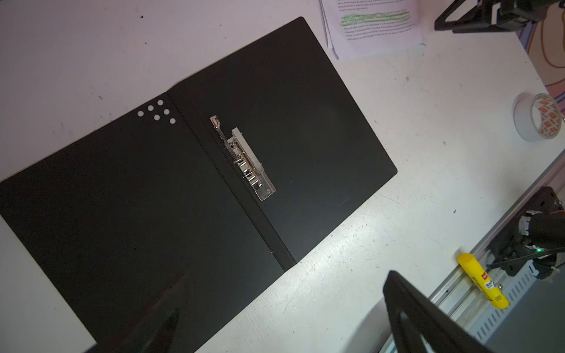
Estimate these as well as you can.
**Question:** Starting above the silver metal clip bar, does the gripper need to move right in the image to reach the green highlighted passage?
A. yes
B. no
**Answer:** A

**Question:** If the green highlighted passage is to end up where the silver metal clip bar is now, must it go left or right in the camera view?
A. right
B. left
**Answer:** B

